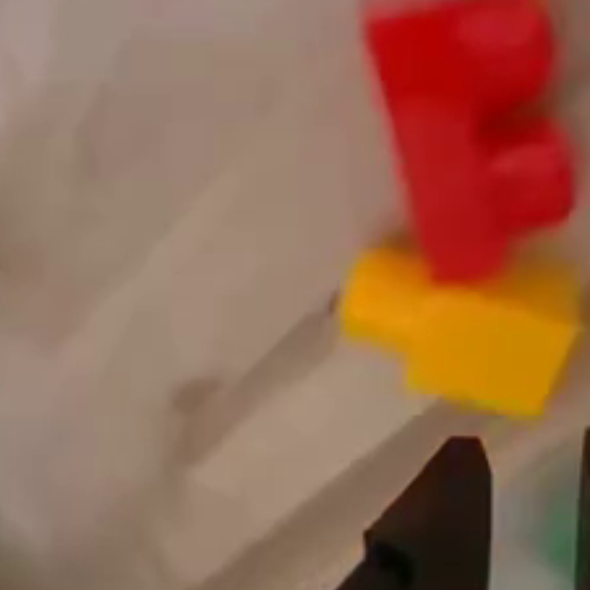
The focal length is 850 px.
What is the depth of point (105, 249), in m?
0.246
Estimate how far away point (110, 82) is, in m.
0.219
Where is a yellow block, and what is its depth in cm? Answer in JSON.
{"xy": [481, 338], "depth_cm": 22.0}
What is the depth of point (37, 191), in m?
0.238
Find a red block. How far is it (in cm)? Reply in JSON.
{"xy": [460, 45], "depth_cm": 17.9}
